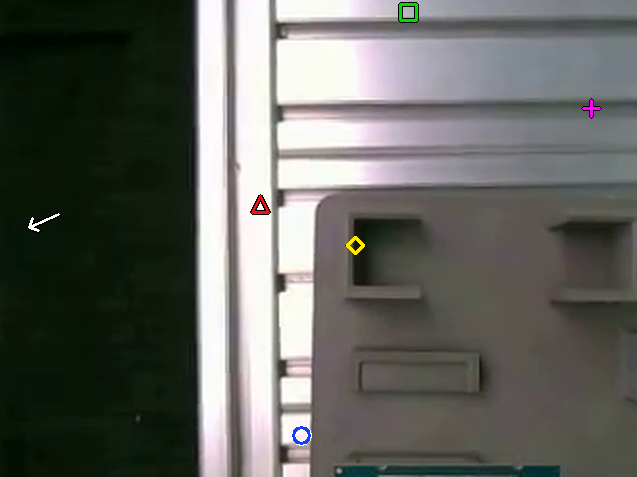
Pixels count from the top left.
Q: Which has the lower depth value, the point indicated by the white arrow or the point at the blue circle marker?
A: the point at the blue circle marker
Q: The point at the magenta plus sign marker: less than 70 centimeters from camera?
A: yes
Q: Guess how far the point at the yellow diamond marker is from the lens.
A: 32.4 centimeters
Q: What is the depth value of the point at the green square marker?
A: 36.5 centimeters
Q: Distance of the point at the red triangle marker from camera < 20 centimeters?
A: no
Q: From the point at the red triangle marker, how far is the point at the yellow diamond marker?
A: 6.2 centimeters
